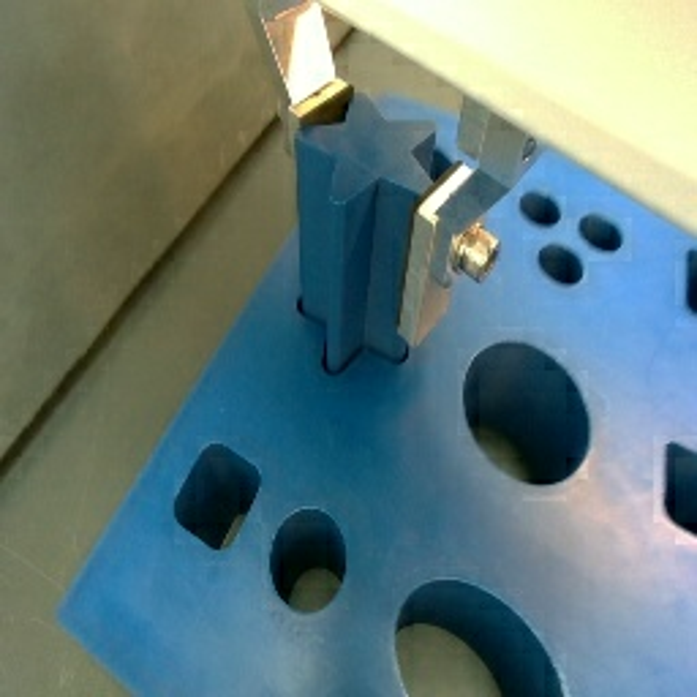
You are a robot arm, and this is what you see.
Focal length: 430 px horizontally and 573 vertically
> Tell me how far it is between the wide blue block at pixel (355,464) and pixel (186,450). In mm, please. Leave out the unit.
55
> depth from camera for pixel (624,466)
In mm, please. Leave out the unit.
135
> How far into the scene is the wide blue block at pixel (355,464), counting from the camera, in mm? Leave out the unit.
136
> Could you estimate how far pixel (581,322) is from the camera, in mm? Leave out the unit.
161
